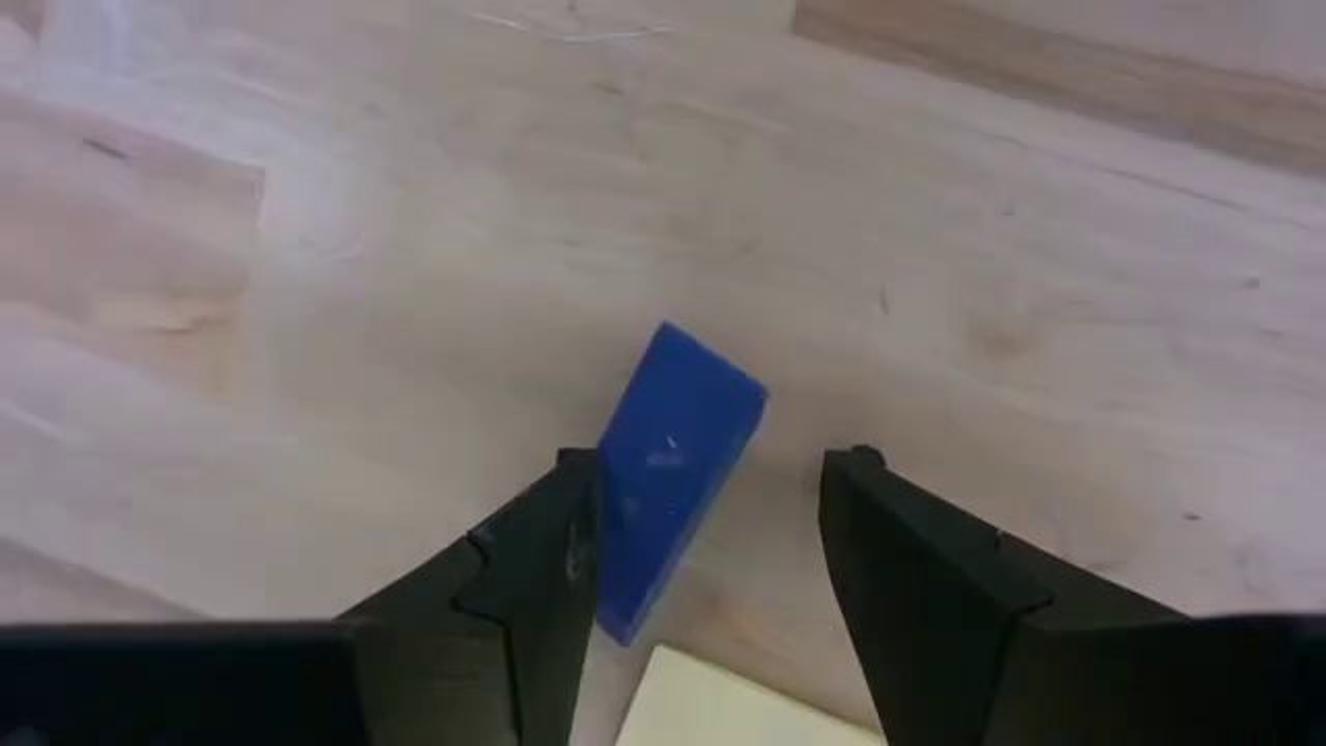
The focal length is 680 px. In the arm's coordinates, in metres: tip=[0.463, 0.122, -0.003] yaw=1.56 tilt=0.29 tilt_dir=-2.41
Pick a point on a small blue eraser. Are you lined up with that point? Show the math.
Small blue eraser: at (674, 467)
Spot straight below the gripper: (724, 483)
Error right in the image ≈ -0.007 m
Error up in the image ≈ 0.004 m
Image right, in the arm's axes = (cos(yaw), sin(yaw)) = (cos(1.56), sin(1.56)) = (0.011, 1.000)
Image up, in the arm's axes = (-sin(yaw), cos(yaw)) = (-1.000, 0.011)
Move = error right * image right + error up * image up = -0.007 * (0.011, 1.000) + 0.004 * (-1.000, 0.011) = (-0.004, -0.007) m
New position = tip + move = (0.463, 0.122) + (-0.004, -0.007) = (0.459, 0.115) m
Distance to move = sqrt((-0.004)^2 + (-0.007)^2) = 0.008 m
Lined up (within 0.02 m)? 0.008 < 0.02, so yes
